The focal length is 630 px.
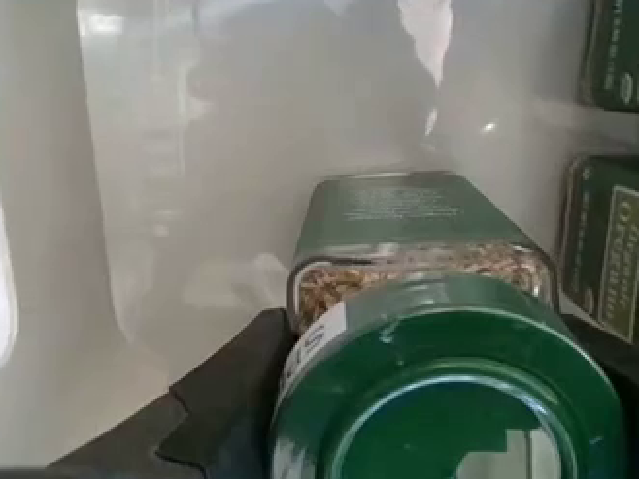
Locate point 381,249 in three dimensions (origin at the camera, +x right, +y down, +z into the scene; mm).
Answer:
(10, 1, 97)

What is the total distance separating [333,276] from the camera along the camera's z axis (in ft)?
0.310

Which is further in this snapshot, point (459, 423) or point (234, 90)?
point (234, 90)

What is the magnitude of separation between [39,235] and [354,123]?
9.2cm

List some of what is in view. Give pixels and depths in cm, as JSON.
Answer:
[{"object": "green-lidded jar", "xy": [443, 445], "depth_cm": 7.4}]

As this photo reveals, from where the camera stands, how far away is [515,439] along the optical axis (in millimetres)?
73

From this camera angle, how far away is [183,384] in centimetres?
7.8

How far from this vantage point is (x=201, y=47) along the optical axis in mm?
167

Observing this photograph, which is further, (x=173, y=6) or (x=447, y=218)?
(x=173, y=6)

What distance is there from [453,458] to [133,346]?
0.130 meters

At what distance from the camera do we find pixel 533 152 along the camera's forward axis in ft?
0.572

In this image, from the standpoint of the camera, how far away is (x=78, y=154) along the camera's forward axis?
172 mm

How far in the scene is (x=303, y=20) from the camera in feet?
0.546

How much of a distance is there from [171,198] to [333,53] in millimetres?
59

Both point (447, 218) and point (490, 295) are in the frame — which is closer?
point (490, 295)

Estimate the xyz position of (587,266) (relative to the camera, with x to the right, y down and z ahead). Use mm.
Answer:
(67, 7, 152)

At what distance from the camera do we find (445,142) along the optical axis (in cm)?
17.4
